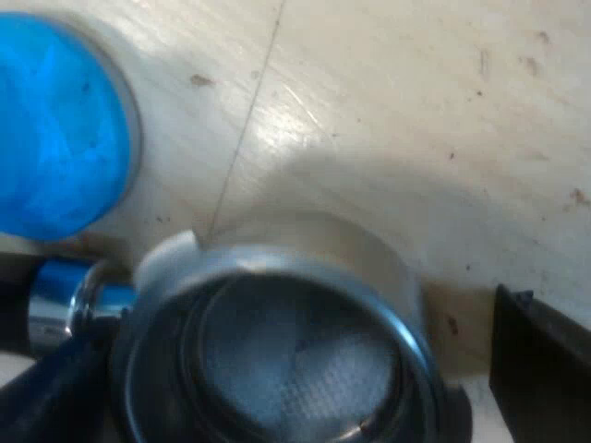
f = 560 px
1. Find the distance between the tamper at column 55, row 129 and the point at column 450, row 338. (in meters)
0.093
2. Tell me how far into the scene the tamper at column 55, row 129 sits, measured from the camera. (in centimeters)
11.2
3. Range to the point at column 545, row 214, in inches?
4.4
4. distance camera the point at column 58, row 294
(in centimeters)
12.5
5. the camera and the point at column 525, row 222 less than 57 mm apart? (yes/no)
No.
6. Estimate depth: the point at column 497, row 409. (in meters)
0.128
